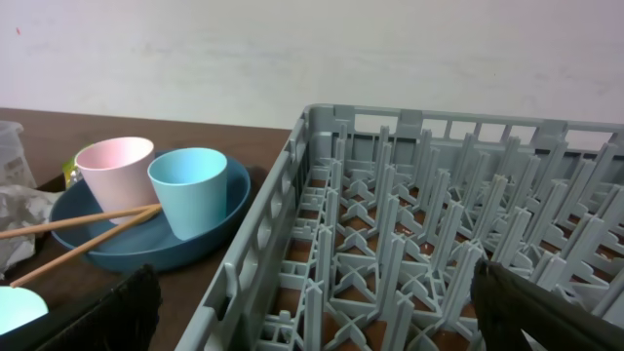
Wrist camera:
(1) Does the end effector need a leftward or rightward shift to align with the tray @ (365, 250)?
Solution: right
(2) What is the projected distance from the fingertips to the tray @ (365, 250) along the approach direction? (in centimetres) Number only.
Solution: 19.1
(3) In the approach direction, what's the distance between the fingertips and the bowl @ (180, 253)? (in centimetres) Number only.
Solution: 15.6
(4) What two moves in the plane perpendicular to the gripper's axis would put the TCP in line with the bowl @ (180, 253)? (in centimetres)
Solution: left: 11.6, down: 11.1
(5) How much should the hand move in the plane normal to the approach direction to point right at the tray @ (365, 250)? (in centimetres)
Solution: right: 5.6, down: 13.4
